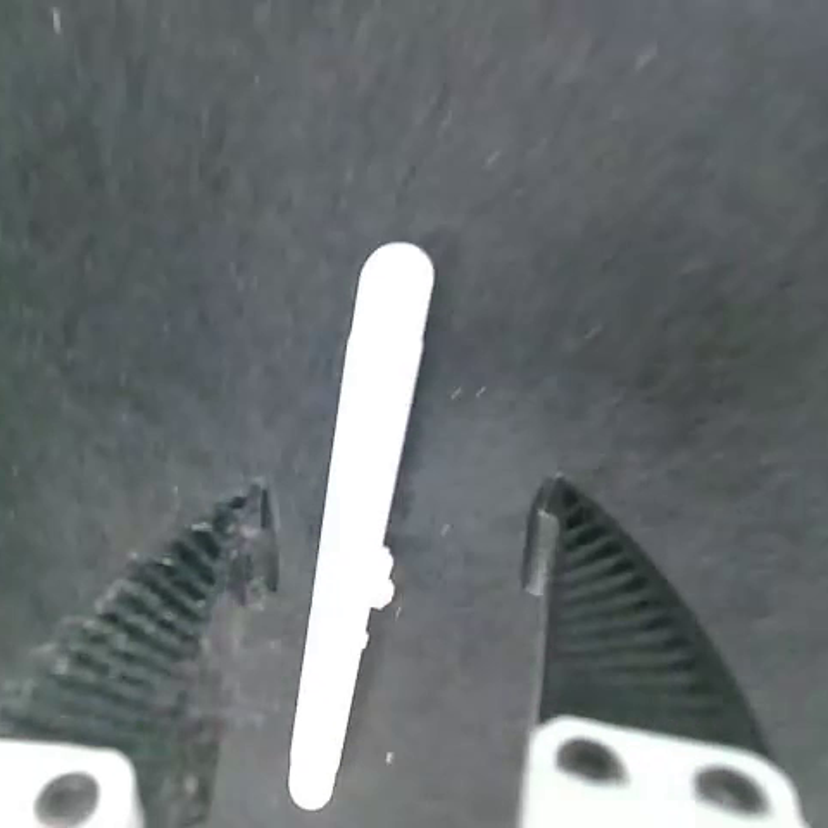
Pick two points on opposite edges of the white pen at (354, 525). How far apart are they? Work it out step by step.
Real size ≈ 1.3 cm
Edges: (323, 521), (388, 530)
Size in the image = sqrt((388 - 323)^2 + (530 - 521)^2) = 66 px
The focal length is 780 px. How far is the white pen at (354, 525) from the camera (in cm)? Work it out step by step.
Distance from the camera = focal length * real size / size in the image = 780 * 1.3 / 66 = 15.4 cm
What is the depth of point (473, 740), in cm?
19.7
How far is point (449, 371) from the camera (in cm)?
14.3
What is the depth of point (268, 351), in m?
0.143
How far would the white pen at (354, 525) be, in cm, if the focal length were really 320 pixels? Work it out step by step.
Distance from the camera = focal length * real size / size in the image = 320 * 1.3 / 66 = 6.3 cm
